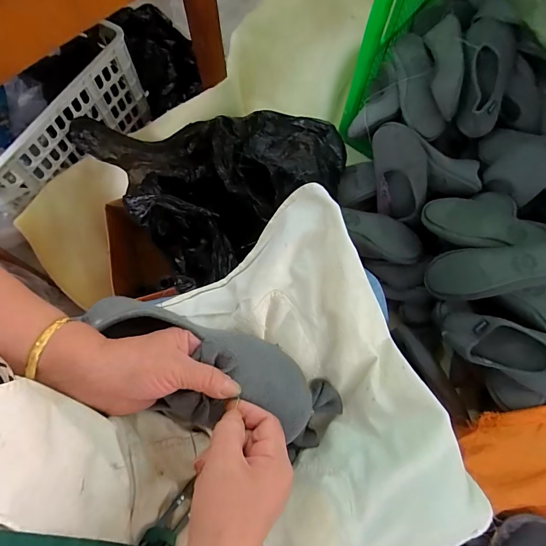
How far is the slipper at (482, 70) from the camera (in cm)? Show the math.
Edge pixels: (493, 18), (480, 137)
True span across the line of sight ~ 23.7 cm
Apparent span = sqrt((493 - 480)**2 + (137 - 18)**2) = 120 px
Focal length ~ 370 px
Depth = focal length * true span / apparent span = 370 * 23.7 / 120 = 73.1 cm
